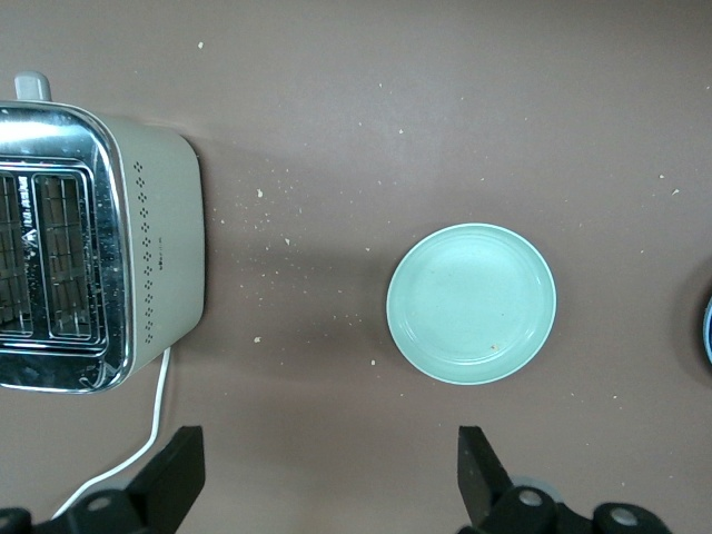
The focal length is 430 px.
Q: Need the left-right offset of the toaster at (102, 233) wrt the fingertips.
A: Probably 7.8 inches left.
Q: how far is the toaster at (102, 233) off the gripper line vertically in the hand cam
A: Nudge it 3.0 inches up.
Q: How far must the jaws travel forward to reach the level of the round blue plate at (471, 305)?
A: 14.4 inches from the fingertips.
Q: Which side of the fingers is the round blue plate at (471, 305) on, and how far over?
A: It comes to 5.8 inches right.
